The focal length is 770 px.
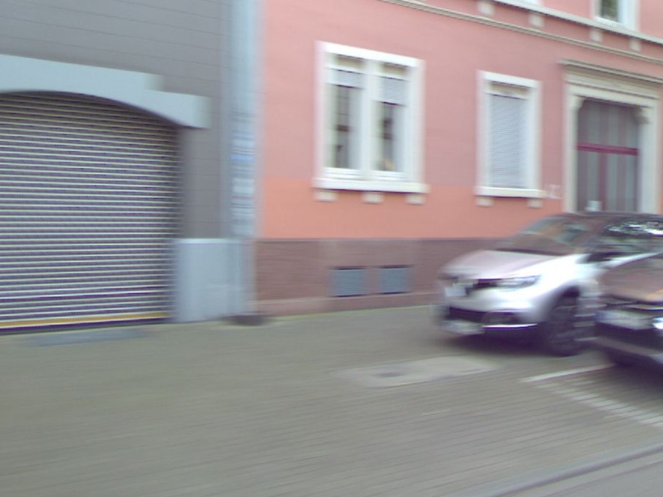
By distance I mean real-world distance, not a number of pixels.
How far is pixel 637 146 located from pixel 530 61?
3.62m

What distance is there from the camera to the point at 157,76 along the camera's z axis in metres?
10.4

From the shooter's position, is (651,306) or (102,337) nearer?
(651,306)

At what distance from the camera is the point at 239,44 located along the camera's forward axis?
10.8 m

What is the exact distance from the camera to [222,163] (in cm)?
1081

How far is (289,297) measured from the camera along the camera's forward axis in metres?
11.3

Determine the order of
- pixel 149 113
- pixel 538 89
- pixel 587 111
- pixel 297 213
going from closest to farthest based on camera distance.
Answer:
1. pixel 149 113
2. pixel 297 213
3. pixel 538 89
4. pixel 587 111

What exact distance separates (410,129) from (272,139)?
95.3 inches

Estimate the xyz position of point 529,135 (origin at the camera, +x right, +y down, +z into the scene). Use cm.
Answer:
(356, -196, 1361)

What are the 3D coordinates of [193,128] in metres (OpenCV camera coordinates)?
(-1.75, -1.51, 10.58)

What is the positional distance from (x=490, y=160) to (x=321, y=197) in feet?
11.4

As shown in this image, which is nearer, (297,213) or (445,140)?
(297,213)

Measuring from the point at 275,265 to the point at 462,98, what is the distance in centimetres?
423

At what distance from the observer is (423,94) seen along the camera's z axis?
1232 centimetres

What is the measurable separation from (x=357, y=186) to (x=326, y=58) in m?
1.86

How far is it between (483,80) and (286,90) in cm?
370

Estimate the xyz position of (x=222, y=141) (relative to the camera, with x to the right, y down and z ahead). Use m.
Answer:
(-1.42, -1.39, 10.81)

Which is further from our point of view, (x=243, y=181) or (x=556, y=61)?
(x=556, y=61)

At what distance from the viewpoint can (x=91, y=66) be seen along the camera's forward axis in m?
9.96

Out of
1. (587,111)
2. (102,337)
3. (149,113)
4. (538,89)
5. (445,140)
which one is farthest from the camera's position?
(587,111)

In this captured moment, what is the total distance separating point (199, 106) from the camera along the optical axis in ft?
34.7

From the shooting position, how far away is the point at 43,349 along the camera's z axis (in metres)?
8.89

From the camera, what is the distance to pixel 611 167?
53.8ft
